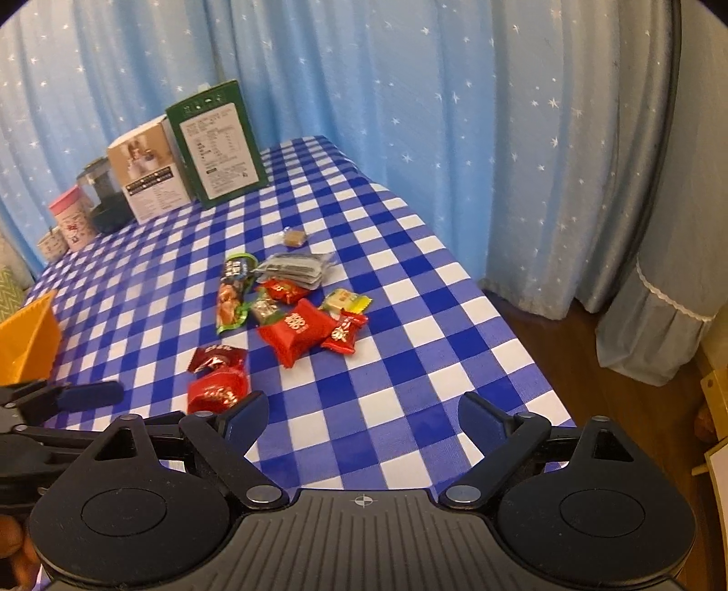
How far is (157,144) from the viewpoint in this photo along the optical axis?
49.9 centimetres

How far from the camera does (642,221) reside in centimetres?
81.8

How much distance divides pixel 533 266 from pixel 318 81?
0.89 m

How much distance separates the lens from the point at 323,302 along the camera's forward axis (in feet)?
1.07

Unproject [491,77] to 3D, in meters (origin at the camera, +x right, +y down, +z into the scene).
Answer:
(0.341, -0.626, 0.693)

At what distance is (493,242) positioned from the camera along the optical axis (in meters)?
1.11

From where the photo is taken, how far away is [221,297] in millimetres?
334

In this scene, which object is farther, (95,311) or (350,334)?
(95,311)

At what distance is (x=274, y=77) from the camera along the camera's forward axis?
2.085 feet

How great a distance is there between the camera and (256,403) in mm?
113

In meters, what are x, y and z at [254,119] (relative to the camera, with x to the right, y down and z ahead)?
(-0.274, -0.493, 0.729)

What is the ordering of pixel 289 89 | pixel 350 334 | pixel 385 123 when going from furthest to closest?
1. pixel 385 123
2. pixel 289 89
3. pixel 350 334

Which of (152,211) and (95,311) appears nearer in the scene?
(95,311)

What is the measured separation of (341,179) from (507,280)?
34.96 inches

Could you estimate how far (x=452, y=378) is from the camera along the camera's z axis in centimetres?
25.7

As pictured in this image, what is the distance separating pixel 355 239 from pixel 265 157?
450 millimetres

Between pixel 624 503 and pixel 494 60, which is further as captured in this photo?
pixel 494 60

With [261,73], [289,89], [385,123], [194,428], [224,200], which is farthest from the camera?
[385,123]

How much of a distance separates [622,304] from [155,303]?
1.30 m

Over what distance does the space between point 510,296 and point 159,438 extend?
4.316ft

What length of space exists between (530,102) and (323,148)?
560 millimetres

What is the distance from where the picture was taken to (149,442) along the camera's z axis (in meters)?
0.07

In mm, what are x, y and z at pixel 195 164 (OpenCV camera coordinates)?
(-282, -255, 488)
